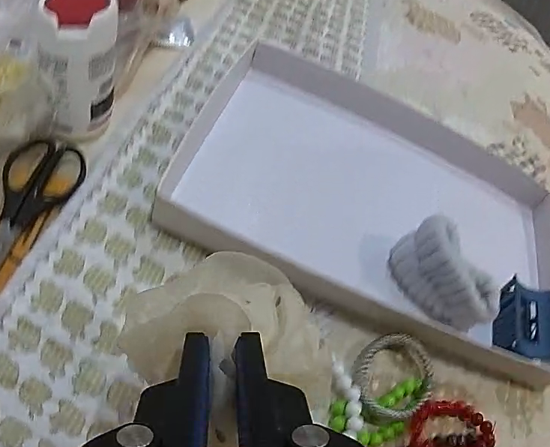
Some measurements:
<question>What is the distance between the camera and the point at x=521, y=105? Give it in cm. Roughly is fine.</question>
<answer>59 centimetres</answer>
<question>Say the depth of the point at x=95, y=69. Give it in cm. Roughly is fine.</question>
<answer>28 centimetres</answer>
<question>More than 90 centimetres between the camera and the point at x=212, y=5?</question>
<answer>nope</answer>
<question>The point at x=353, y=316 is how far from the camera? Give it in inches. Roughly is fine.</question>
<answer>12 inches</answer>
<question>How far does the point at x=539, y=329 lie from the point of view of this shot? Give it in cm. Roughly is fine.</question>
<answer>32 centimetres</answer>
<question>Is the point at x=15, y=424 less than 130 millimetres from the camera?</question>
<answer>nope</answer>
